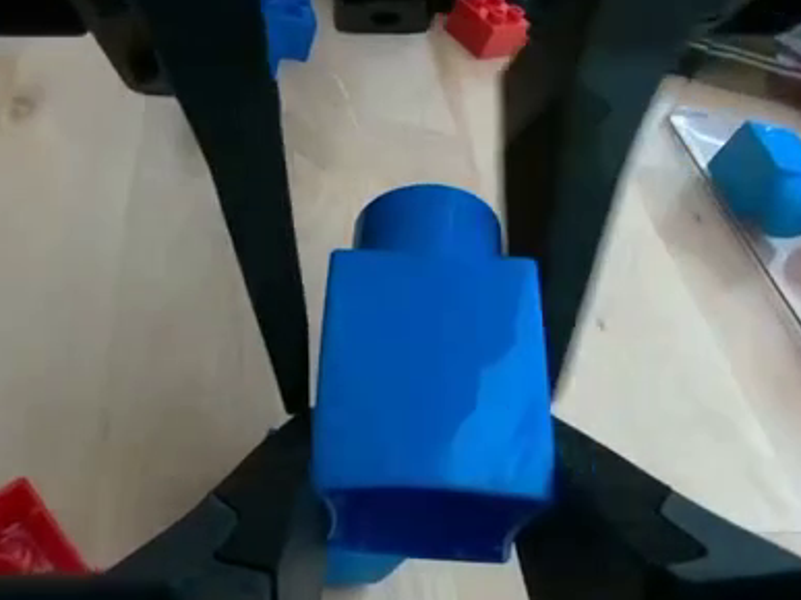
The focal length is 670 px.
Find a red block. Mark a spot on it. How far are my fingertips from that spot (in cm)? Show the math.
Where the fingertips would meet: at (411, 435), depth ≈ 10.9 cm
Red block: at (489, 21), depth ≈ 36.5 cm
Forward = object depth - fingertip depth = 36.5 - 10.9 = 25.6 cm
Right of the fingertips ≈ 6.8 cm
Down from the fingertips ≈ -18.2 cm
Total distance = sqrt(forward^2 + right^2 + down^2) = sqrt(25.6^2 + 6.8^2 + (-18.2)^2) = 32.1 cm
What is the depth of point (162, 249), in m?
0.22
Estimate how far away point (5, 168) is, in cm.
21.6
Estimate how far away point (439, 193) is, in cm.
11.6
